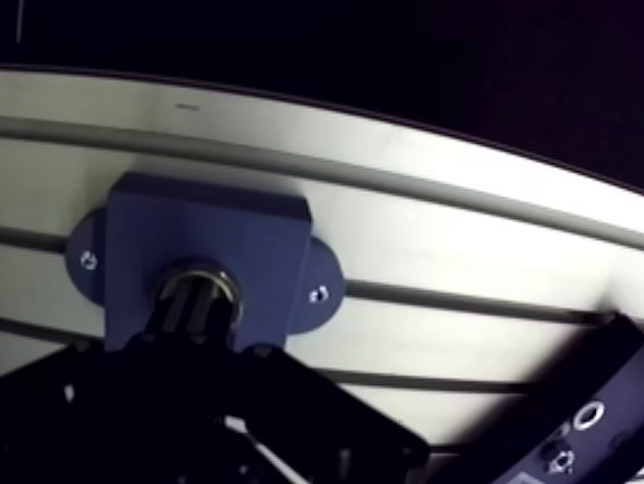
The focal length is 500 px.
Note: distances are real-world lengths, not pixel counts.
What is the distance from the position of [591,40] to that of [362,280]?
15.5 cm

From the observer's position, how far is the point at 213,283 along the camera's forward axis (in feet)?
0.572

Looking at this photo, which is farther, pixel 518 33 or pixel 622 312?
pixel 622 312

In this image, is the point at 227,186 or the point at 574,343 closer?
the point at 227,186

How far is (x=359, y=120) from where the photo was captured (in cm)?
19.0

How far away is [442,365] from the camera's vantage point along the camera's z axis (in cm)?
24.4

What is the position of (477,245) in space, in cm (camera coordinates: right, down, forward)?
(7.1, 0.2, 21.9)

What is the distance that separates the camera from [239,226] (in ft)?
0.579

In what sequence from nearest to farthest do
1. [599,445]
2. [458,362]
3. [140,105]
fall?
[140,105] → [458,362] → [599,445]

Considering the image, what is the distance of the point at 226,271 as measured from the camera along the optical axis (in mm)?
180

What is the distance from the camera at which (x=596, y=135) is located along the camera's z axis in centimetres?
20.5

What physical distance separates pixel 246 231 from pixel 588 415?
0.247 metres

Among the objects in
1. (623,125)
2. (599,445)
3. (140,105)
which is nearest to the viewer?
(140,105)

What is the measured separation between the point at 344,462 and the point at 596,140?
0.191 m

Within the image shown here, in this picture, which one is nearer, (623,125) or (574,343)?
(623,125)

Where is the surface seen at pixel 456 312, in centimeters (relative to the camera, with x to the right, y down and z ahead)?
(6.5, 3.3, 23.3)

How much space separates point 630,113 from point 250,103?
17.8 centimetres

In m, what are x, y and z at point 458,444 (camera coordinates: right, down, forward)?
(0.084, 0.121, 0.276)

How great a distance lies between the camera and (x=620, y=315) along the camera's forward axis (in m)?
0.243

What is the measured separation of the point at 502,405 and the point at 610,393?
8.0cm

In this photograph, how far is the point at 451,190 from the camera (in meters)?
0.212

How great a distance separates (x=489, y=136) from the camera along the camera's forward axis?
200mm

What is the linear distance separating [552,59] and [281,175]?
0.420 feet
